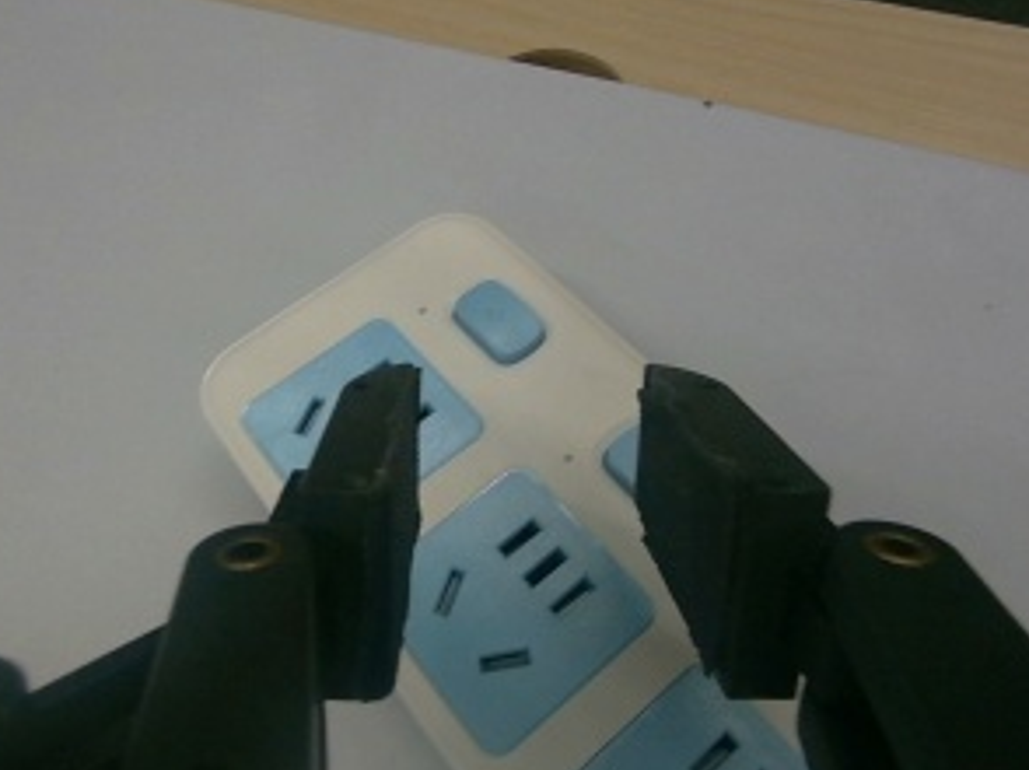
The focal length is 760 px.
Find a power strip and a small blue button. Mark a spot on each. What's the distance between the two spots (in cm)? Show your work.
Power strip: at (565, 705), depth ≈ 11.2 cm
Small blue button: at (498, 320), depth ≈ 14.7 cm
Difference in the image plane ≈ 6.0 cm
Depth difference = 14.7 - 11.2 = 3.5 cm
Distance = √(difference in the image plane² + depth difference²) = √(6.0² + 3.5²) = 6.9 cm
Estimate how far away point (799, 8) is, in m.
0.242
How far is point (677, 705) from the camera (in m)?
0.111
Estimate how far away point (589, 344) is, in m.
0.144
